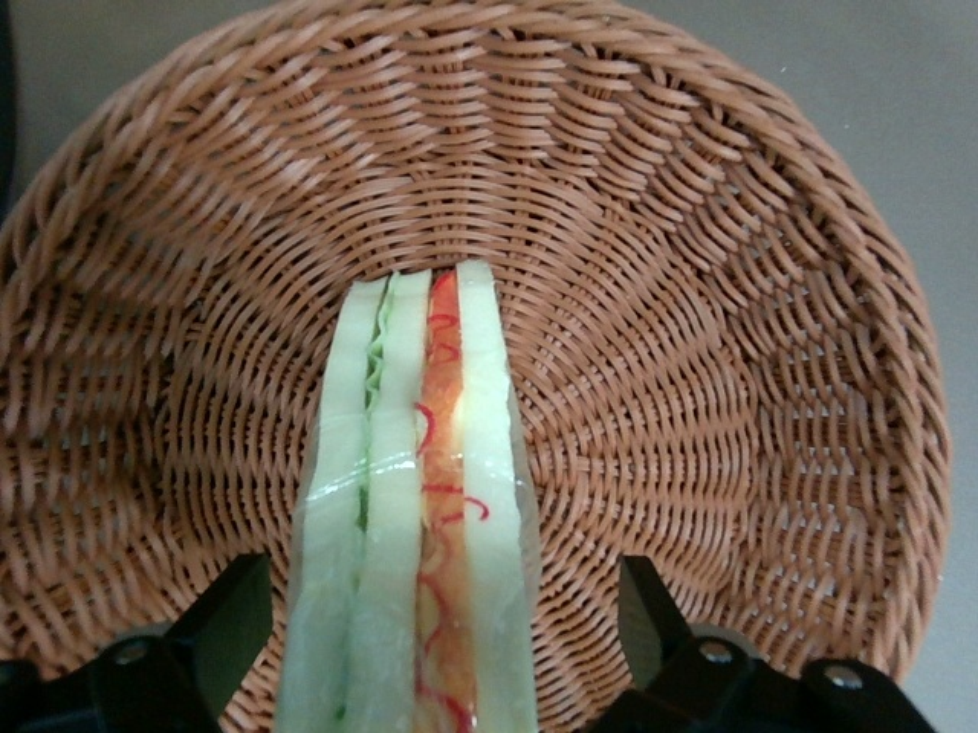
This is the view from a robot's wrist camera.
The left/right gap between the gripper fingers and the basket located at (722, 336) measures 0.096 meters to the right.
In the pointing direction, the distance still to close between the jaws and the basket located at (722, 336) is 0.061 meters.
